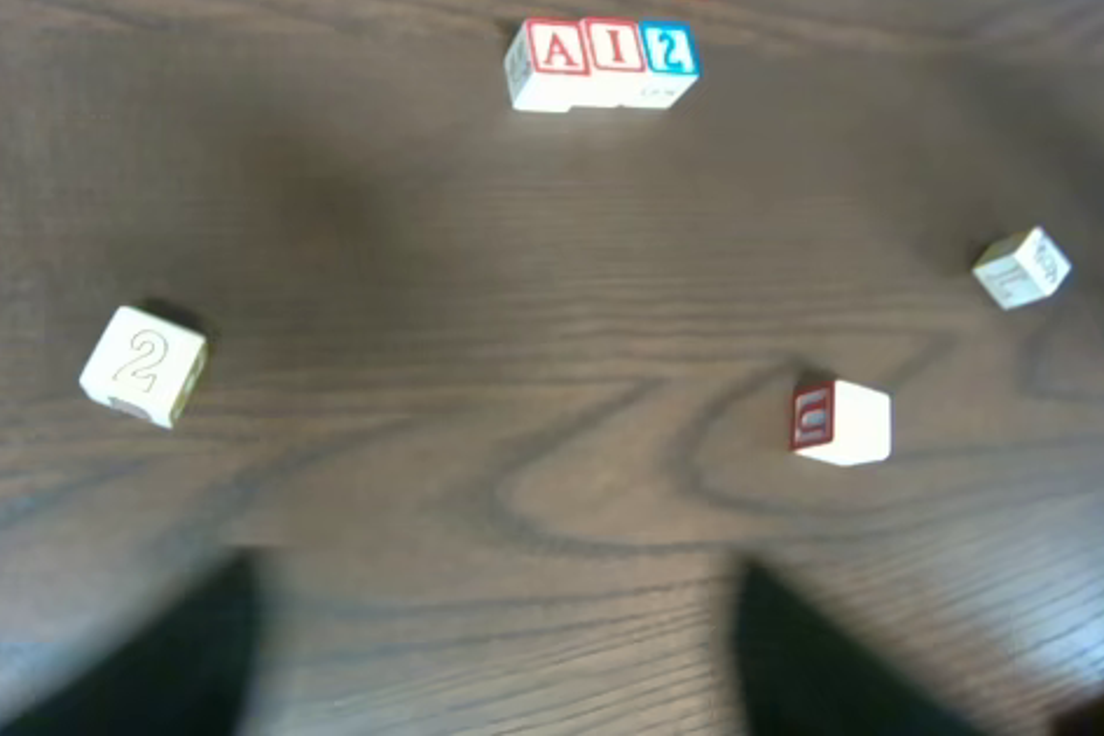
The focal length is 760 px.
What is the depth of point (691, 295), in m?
0.367
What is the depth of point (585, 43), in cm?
35.3
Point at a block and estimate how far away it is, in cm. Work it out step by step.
Position in the image: (148, 358)
Edges: (96, 345), (192, 387)
Apparent size = √((192 - 96)² + (387 - 345)²) = 105 px
True size ≈ 3.4 cm
Distance from the camera = focal length · true size / apparent size = 760 · 3.4 / 105 = 24.6 cm
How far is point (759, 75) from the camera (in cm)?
42.4
